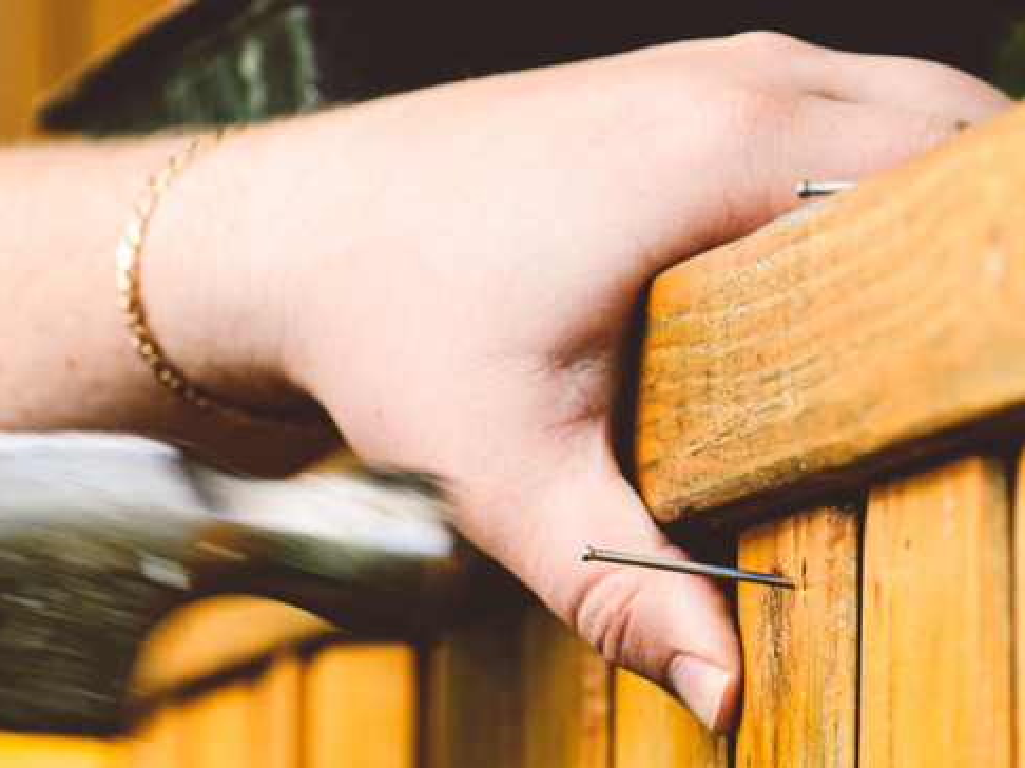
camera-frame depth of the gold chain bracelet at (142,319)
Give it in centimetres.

55.1 cm, roughly.

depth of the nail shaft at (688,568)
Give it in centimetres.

45.4 cm, roughly.

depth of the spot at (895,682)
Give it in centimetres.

40.9 cm, roughly.

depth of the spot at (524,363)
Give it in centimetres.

47.9 cm, roughly.

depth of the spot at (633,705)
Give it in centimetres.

49.6 cm, roughly.

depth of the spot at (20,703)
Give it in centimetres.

47.4 cm, roughly.

